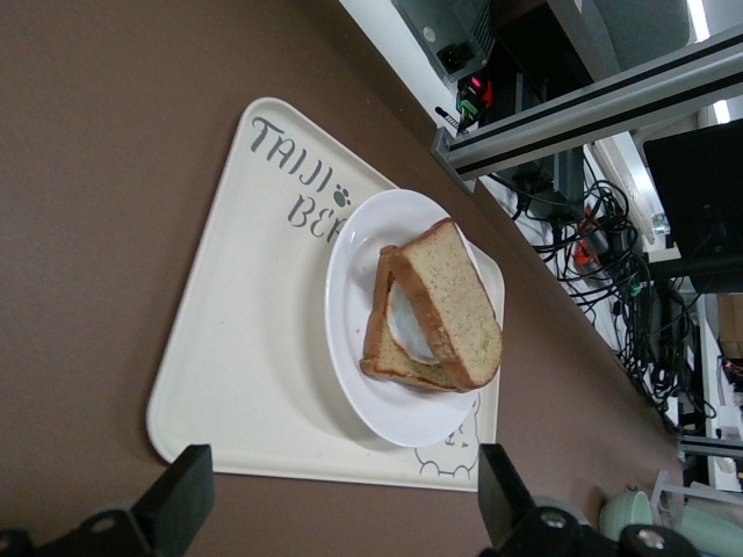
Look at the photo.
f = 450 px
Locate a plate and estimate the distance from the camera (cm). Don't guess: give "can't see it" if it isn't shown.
column 348, row 337, 37.7 cm

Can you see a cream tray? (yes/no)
Yes.

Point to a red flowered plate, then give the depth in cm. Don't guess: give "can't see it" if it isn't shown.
can't see it

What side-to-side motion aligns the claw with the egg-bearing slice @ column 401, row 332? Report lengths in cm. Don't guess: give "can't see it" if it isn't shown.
3.2 cm to the right.

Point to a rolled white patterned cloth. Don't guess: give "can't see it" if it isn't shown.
can't see it

